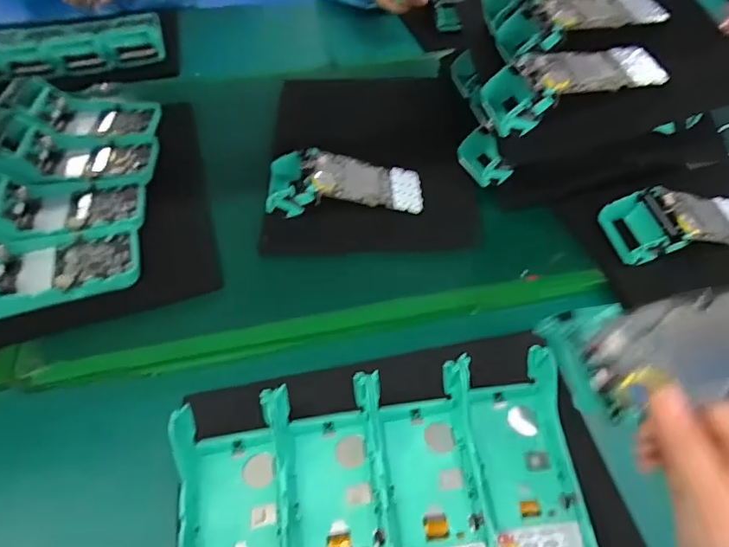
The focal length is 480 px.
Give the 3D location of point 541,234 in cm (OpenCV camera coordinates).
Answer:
(20.9, -4.6, 56.0)

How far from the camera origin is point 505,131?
493 mm

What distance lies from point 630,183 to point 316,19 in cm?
63.4

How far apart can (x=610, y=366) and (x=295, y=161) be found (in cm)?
39.9

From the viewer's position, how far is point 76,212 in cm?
54.9

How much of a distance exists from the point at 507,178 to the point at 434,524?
38.0cm

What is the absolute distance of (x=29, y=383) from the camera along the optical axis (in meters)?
0.46

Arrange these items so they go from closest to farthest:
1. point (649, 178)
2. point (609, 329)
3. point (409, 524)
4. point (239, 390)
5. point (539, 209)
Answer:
point (609, 329)
point (409, 524)
point (239, 390)
point (539, 209)
point (649, 178)

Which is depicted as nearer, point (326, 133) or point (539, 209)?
point (539, 209)

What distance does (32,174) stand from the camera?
0.55 metres

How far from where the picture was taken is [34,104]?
61.2 centimetres

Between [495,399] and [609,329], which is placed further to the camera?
[495,399]

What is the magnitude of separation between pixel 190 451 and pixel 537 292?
39.9 cm

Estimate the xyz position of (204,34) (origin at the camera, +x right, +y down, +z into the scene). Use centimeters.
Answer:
(-29.1, -43.8, 89.5)

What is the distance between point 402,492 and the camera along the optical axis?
0.38 m

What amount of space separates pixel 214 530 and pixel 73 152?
0.50m

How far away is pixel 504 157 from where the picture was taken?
0.56m

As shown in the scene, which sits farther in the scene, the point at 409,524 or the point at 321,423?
the point at 321,423

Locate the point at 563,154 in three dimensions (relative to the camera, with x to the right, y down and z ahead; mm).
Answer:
(226, -135, 538)

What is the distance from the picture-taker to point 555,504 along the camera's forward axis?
1.225 ft

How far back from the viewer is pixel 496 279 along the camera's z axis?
1.888 ft

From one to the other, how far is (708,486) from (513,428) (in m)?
0.16

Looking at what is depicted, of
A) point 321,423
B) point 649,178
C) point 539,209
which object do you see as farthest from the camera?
point 649,178
